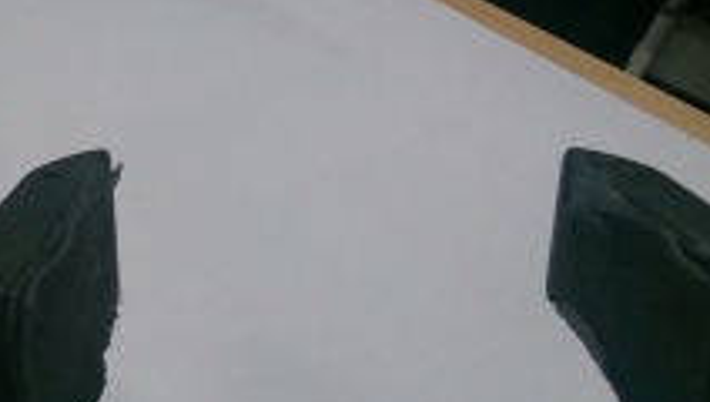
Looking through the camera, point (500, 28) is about 52.2 centimeters away.
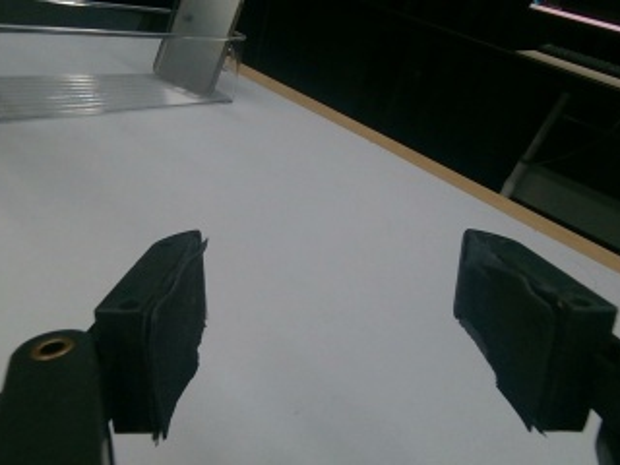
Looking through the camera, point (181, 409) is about 17.5 centimeters away.
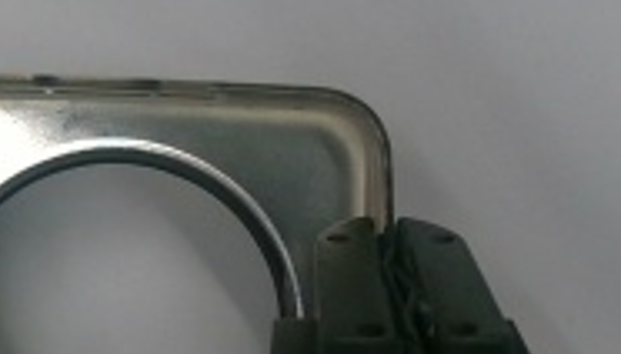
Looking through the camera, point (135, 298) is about 12.8 centimeters away.
